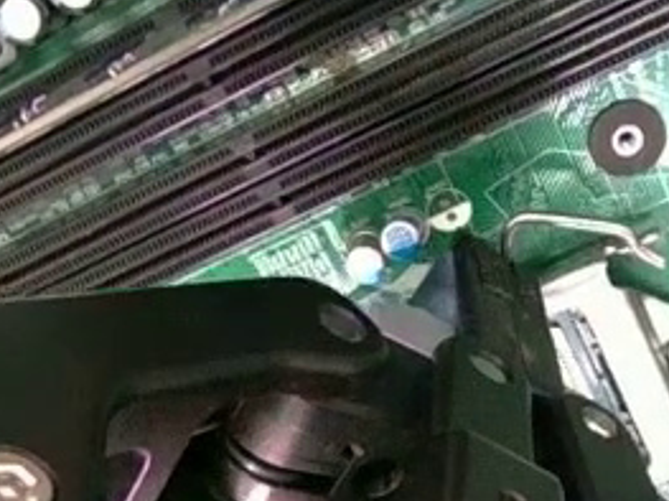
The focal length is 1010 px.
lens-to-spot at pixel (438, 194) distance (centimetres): 16.1
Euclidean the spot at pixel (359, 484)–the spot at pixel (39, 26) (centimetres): 7.8
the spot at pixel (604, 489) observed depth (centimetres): 10.9
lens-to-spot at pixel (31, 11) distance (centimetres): 14.2
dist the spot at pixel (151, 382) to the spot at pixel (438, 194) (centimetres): 7.9
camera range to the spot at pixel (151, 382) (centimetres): 9.3
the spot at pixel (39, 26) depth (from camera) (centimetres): 14.3
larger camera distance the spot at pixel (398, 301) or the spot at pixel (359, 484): spot at pixel (398, 301)
